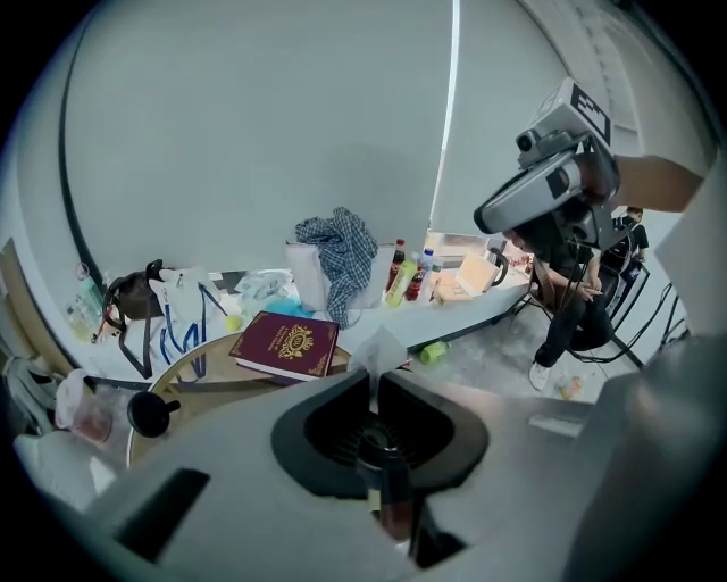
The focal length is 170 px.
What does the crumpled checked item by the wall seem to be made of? It seems to be made of soft woven fabric.
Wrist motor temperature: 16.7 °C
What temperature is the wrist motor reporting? 16.7 °C
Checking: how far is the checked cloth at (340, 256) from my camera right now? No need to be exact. approximately 51 cm
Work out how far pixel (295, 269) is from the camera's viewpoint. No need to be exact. approximately 53 cm
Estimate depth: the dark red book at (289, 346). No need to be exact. approximately 36 cm
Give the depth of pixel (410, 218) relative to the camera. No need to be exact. approximately 65 cm
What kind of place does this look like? It looks like an indoor room with a plain pale wall and a cluttered ledge running along it.
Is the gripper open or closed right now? I can't tell for sure, because its fingers aren't clearly visible in this view.
